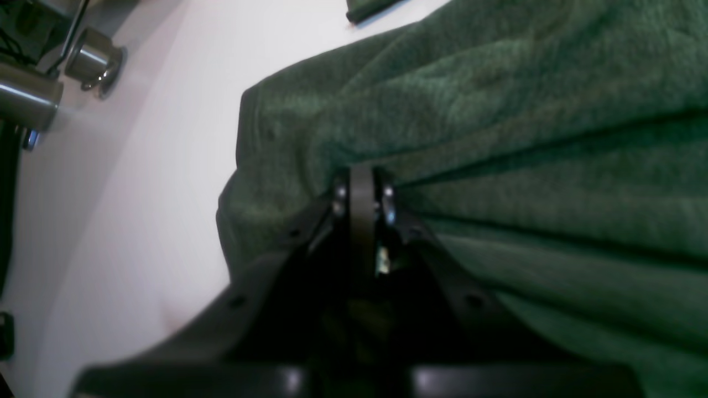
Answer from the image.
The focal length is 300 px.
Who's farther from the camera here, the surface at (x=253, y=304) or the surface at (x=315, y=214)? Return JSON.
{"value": "surface at (x=315, y=214)"}
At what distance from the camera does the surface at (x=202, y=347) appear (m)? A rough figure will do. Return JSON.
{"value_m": 0.05}
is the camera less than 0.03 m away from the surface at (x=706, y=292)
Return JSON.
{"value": false}
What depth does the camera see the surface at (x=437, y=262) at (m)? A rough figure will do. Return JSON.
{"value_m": 0.08}
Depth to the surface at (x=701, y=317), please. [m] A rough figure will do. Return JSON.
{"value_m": 0.07}
